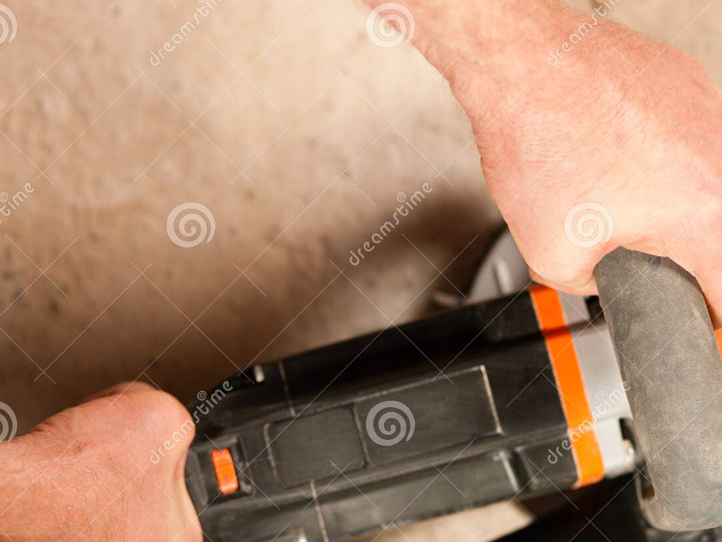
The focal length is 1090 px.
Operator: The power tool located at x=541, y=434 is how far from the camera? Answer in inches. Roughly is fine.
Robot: Around 22 in.
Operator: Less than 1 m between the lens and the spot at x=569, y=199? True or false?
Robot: True
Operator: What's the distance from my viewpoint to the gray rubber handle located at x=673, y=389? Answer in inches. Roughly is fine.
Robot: Estimated at 17 in.
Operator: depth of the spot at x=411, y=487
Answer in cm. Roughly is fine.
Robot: Somewhere near 56 cm.
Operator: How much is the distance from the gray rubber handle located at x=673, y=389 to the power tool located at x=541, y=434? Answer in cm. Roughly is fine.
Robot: About 12 cm.
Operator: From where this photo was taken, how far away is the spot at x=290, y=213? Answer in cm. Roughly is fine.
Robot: The depth is 74 cm.
